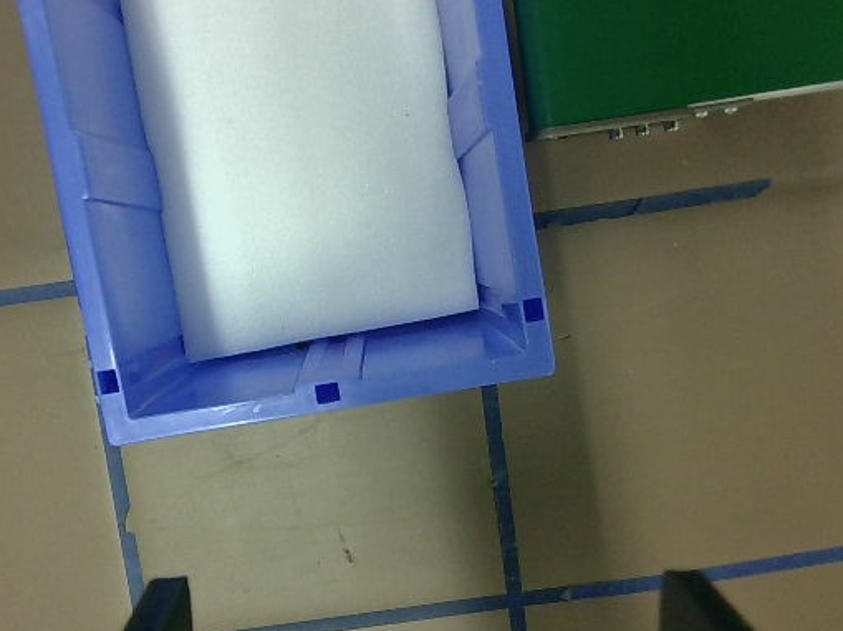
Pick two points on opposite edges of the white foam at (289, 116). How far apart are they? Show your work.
Real size: about 17.5 cm
Edges: (149, 140), (444, 91)
Apparent size = sqrt((444 - 149)^2 + (140 - 91)^2) = 299 px
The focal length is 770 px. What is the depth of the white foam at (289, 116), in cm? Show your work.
Depth = focal length * real size / apparent size = 770 * 17.5 / 299 = 45.1 cm
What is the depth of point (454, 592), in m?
0.52
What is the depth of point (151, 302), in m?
0.43
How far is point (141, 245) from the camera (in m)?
0.42
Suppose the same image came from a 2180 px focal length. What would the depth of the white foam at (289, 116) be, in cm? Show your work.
Depth = focal length * real size / apparent size = 2180 * 17.5 / 299 = 127.6 cm
